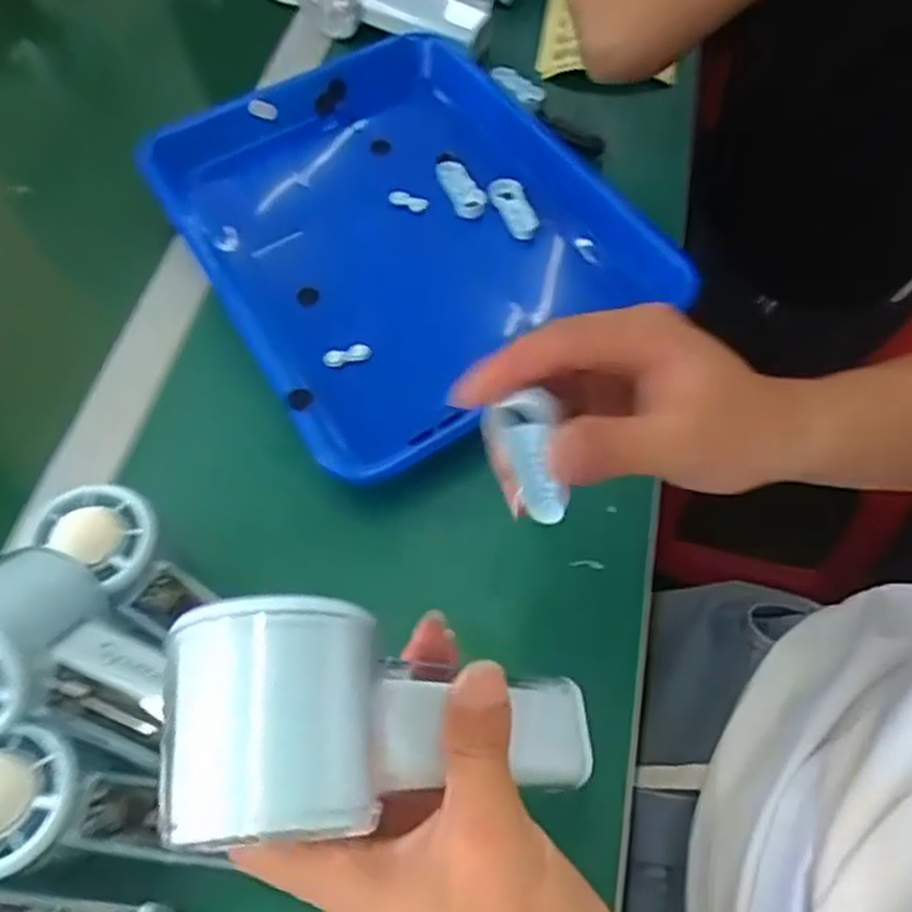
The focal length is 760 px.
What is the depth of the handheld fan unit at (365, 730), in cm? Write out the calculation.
Opposite edges: (159, 749), (585, 702)
True span: about 13.5 cm
Apparent span = sqrt((585 - 159)^2 + (749 - 702)^2) = 429 px
Depth = focal length * true span / apparent span = 760 * 13.5 / 429 = 23.9 cm
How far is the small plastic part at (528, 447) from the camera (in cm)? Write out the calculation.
Opposite edges: (525, 389), (539, 524)
True span: about 4.7 cm
Apparent span = sqrt((539 - 525)^2 + (524 - 389)^2) = 136 px
Depth = focal length * true span / apparent span = 760 * 4.7 / 136 = 26.3 cm
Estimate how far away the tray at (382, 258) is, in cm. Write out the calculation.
Opposite edges: (310, 452), (671, 243)
True span: about 26.8 cm
Apparent span = sqrt((671 - 310)^2 + (452 - 243)^2) = 417 px
Depth = focal length * true span / apparent span = 760 * 26.8 / 417 = 48.8 cm
